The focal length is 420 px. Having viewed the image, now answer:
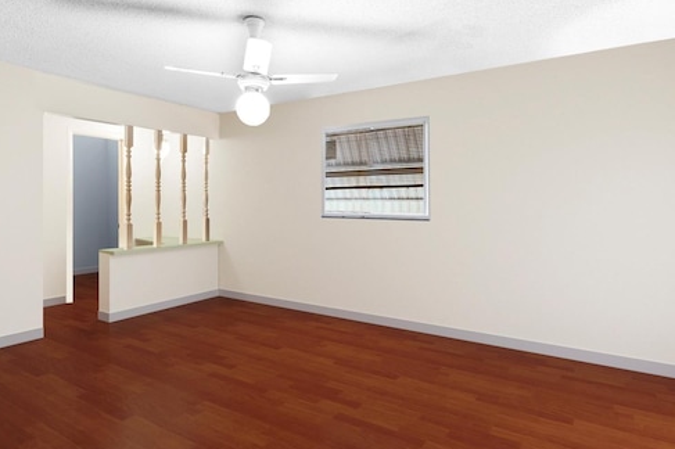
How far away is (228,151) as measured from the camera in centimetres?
579

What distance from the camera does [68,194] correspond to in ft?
17.7

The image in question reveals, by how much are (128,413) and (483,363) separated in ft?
8.83

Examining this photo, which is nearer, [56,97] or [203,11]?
[203,11]

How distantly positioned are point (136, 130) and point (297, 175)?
314cm

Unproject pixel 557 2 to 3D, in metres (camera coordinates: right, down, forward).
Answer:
(1.34, -1.36, 2.64)

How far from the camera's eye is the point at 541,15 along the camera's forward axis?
2.84m

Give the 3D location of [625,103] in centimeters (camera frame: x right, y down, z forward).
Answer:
(226, -95, 342)

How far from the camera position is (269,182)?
17.8 feet

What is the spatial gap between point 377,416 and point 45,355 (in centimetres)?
290

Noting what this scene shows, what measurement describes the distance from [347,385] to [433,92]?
2.91 metres

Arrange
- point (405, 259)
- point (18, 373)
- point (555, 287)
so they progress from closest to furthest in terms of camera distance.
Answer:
point (18, 373)
point (555, 287)
point (405, 259)

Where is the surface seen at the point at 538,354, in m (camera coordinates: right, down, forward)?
(1.77, 1.14, 3.82)

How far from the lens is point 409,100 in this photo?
4.41 meters

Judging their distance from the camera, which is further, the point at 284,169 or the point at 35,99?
the point at 284,169

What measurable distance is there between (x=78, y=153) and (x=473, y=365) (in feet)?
24.1

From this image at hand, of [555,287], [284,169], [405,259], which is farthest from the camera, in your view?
[284,169]

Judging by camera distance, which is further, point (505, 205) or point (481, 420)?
point (505, 205)

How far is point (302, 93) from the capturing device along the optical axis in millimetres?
4798

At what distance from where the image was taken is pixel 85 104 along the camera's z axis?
4333mm

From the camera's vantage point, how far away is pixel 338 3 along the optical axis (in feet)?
8.46

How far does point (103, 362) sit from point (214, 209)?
2.89 meters

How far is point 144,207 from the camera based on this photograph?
681 cm
